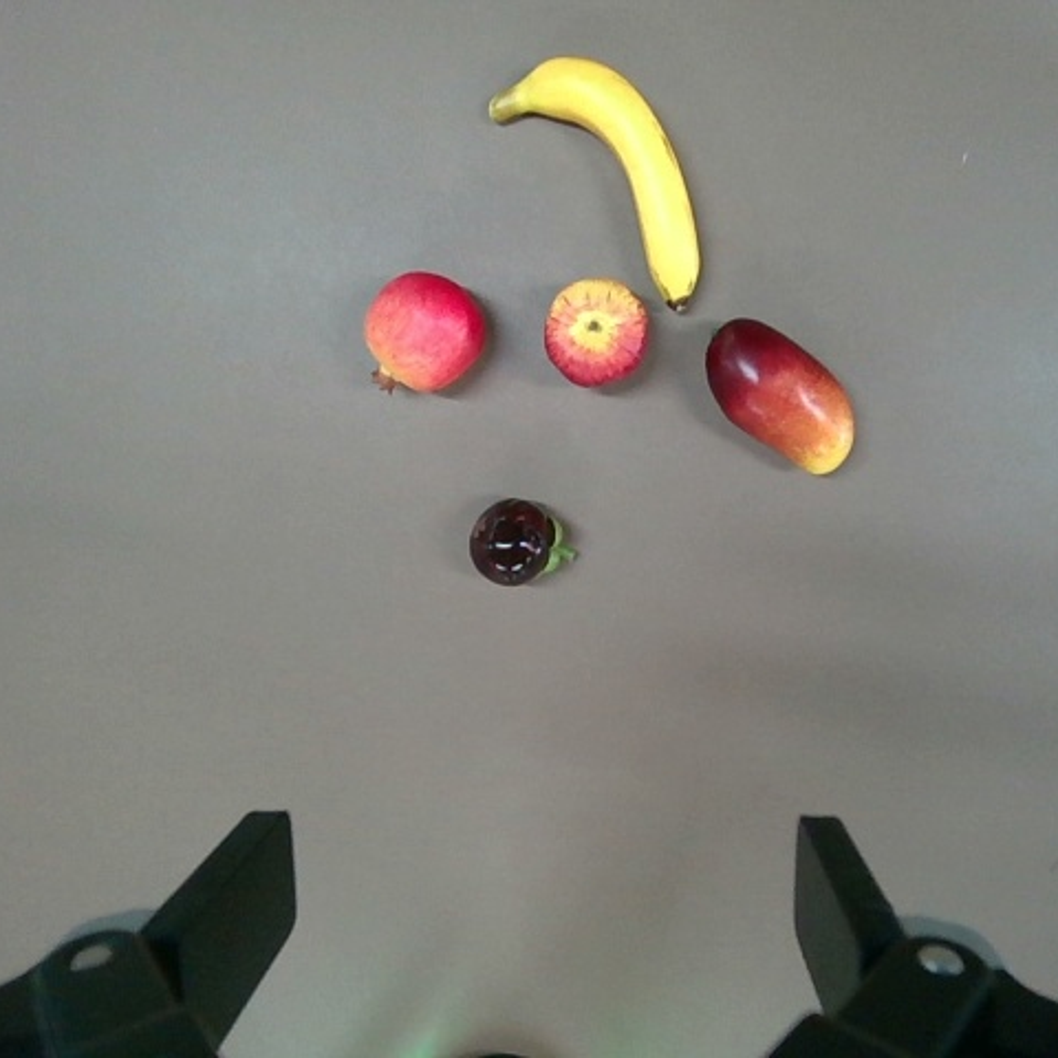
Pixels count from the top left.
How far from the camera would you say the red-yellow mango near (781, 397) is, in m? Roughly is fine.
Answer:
0.56 m
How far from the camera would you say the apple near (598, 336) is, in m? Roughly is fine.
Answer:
0.55 m
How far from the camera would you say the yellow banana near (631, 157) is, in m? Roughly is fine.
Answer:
0.56 m
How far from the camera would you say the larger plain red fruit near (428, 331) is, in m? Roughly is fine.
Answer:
0.56 m
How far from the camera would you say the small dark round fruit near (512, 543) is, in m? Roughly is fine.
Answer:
0.59 m
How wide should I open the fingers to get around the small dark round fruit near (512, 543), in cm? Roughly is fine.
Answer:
7 cm
